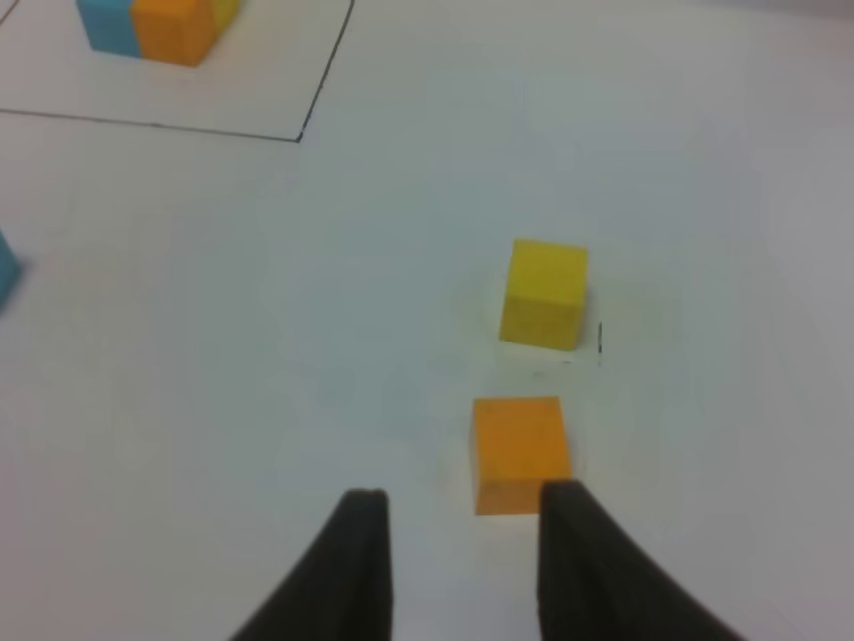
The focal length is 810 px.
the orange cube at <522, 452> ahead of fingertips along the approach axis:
21.0 centimeters.
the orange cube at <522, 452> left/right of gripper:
Right.
